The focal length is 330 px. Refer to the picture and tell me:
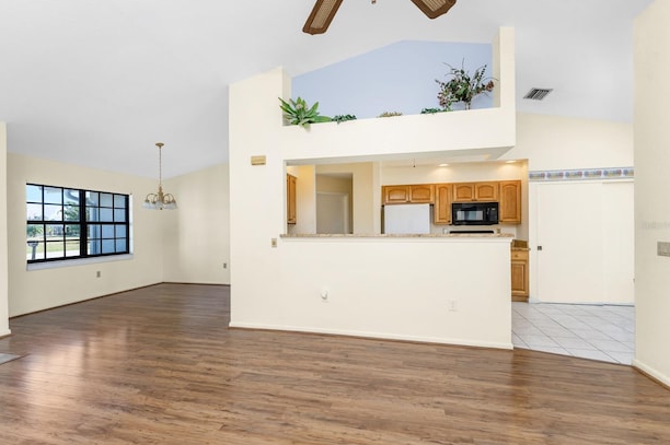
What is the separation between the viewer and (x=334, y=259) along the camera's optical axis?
3.74 meters

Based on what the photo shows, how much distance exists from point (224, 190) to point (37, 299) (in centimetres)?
354

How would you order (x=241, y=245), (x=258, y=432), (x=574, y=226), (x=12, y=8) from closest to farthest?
(x=258, y=432) → (x=12, y=8) → (x=241, y=245) → (x=574, y=226)

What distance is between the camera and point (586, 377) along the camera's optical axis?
266cm

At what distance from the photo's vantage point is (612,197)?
17.1 ft

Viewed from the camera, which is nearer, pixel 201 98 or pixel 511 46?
pixel 511 46

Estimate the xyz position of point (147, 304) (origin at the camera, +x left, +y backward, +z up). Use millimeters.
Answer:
(2986, -5254, -1306)

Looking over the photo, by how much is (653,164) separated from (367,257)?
2516mm

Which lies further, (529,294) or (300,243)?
(529,294)

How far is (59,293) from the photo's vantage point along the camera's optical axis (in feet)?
16.8

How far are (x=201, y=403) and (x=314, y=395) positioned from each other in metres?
0.77

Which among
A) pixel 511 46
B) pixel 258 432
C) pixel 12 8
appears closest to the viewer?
pixel 258 432

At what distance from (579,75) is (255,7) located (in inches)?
145

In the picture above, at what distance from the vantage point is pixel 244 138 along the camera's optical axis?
401cm

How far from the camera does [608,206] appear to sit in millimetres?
5213

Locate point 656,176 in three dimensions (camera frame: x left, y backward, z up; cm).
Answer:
(-251, -264, 36)

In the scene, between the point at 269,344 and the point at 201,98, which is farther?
the point at 201,98

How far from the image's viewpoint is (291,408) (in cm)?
219

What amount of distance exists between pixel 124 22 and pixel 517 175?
5.80 metres

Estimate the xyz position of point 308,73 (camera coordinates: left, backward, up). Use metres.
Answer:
(0.35, -4.28, 1.90)

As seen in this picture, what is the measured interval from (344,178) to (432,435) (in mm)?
6505

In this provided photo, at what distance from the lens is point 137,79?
3.56 m

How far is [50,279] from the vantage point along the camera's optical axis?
5.01m
